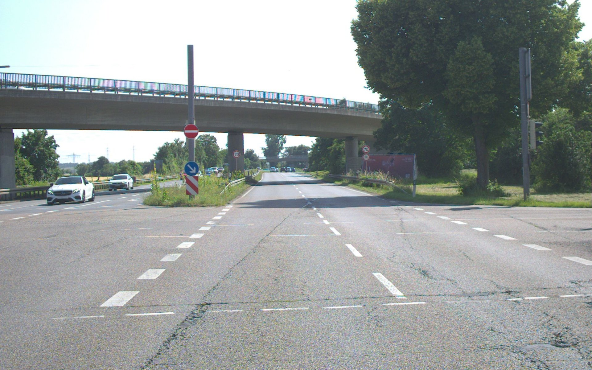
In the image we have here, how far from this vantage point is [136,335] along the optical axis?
9.65 m

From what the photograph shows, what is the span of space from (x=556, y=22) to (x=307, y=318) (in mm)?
42977

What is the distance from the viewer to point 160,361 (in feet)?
27.5

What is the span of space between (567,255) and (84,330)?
1064 cm

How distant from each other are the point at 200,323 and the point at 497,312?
319cm

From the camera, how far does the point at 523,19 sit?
49969mm

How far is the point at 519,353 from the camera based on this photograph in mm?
8777

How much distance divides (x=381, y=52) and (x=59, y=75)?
83.3 ft

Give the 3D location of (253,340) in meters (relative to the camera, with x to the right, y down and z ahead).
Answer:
(-0.36, 1.40, 9.33)

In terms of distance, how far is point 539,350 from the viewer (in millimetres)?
8922

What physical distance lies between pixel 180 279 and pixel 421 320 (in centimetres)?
477

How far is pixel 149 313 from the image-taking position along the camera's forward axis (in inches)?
435

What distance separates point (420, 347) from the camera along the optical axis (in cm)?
905

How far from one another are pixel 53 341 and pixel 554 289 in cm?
660

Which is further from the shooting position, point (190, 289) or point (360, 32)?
point (360, 32)

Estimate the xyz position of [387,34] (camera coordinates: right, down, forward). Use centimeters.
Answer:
(461, -714, 5197)

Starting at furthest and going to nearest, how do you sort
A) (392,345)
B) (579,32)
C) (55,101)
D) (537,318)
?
(55,101), (579,32), (537,318), (392,345)

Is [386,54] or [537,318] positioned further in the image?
[386,54]

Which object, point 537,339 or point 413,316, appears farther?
point 413,316

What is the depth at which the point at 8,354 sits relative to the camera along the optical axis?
871 cm

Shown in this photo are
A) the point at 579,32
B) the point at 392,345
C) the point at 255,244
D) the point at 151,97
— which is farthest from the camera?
the point at 151,97

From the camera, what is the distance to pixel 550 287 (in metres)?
13.4

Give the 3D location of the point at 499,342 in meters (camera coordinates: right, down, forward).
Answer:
(1.80, 1.40, 9.24)
